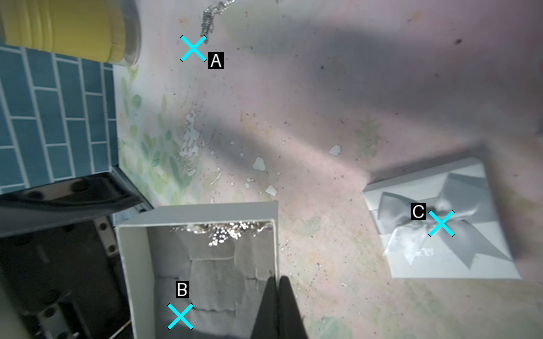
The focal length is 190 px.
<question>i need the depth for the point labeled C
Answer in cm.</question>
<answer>Roughly 13.3 cm.</answer>
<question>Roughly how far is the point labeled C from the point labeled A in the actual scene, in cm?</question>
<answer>Roughly 34.5 cm.</answer>
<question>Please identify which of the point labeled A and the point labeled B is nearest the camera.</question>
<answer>The point labeled B.</answer>
